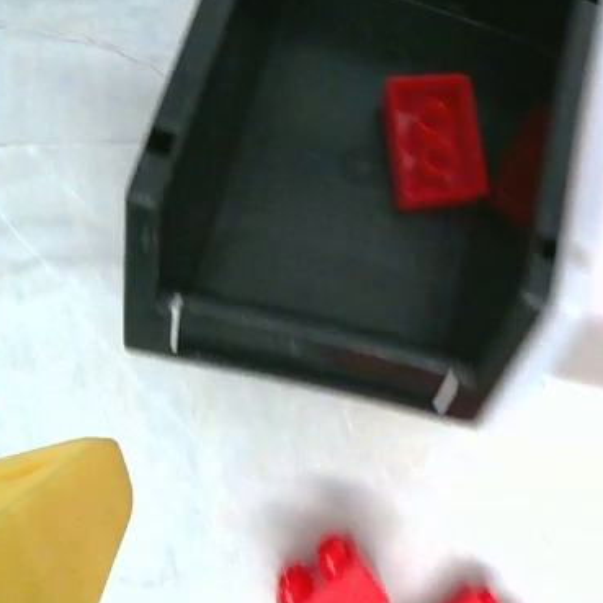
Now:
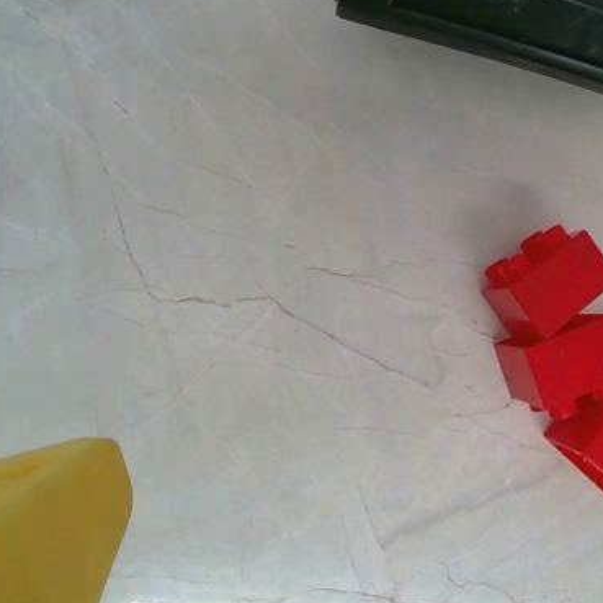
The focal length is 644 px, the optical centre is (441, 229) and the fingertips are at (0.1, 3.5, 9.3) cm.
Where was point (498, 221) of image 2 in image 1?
[301, 514]
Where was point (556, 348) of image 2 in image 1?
out of view
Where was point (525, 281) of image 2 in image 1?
out of view
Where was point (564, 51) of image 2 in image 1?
[349, 376]
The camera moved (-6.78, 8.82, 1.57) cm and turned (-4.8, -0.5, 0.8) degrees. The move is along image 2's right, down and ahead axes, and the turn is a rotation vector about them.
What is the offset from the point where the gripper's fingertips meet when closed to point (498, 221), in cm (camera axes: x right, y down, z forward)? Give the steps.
In image 1: (301, 514)
Lens distortion: small
With the camera's turn undone = (301, 514) rotated by (4.8, 0.5, -0.8) degrees = (315, 453)
Disparity in y = 453 - 221 = 232 px
Pixels from centre = 453 - 229 = 224 px
Depth = (focal length * move down - pixels from centre * move ahead) / disparity = (644 * 8.82 - 224 * 1.57) / 232 = (5680.08 - 351.68) / 232 = 5328.4 / 232 = 23.0 cm
Right of the camera = (x - centre x) * depth / focal length = (498 - 441) * 23.0 / 644 = 2.0 cm
Down from the camera = (y - centre y) * depth / focal length = (221 - 229) * 23.0 / 644 = -0.3 cm
Offset = (right, down, depth) - fingertips = (2.0, -0.3, 23.0) - (0.1, 3.5, 9.3) = (1.9, -3.8, 13.7) cm
Between the fingers? no
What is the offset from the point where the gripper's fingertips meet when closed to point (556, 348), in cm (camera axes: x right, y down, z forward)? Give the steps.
In image 1: out of view, so can't triangulate
Depth by eye ~ 19.2 cm
Right of the camera = (x - centre x) * depth / focal length = (556 - 441) * 19.2 / 644 = 3.4 cm
Down from the camera = (y - centre y) * depth / focal length = (348 - 229) * 19.2 / 644 = 3.5 cm
Offset = (right, down, depth) - fingertips = (3.4, 3.5, 19.2) - (0.1, 3.5, 9.3) = (3.3, 0.0, 9.9) cm
Between the fingers? no
